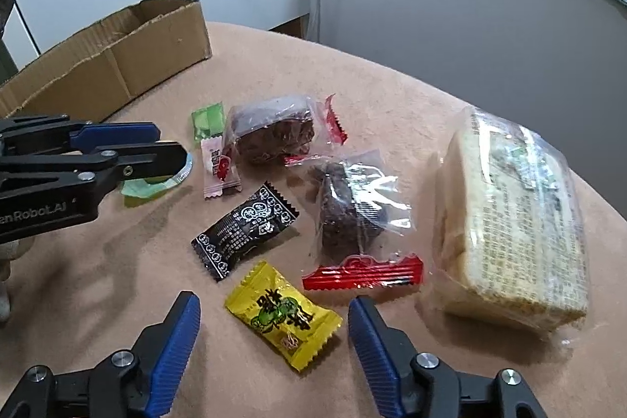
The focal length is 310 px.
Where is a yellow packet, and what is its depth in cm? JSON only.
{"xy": [264, 301], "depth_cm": 13.0}
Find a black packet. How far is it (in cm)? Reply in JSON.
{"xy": [264, 215], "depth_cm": 15.2}
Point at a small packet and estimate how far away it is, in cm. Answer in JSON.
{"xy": [364, 224], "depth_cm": 12.5}
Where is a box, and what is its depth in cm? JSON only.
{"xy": [143, 44], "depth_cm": 21.9}
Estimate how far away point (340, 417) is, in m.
0.103
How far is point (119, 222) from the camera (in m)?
0.171
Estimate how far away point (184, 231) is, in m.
0.163
